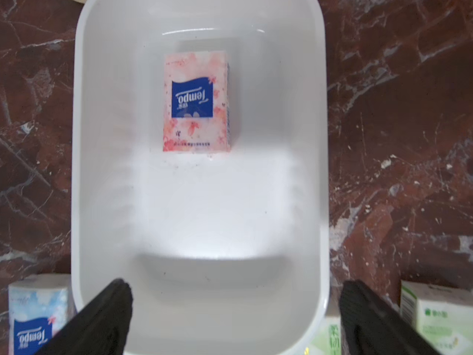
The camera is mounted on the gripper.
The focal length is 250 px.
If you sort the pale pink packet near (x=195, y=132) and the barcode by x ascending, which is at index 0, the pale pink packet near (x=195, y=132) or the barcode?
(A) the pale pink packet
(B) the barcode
A
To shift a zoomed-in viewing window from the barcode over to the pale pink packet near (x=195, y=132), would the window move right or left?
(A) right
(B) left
B
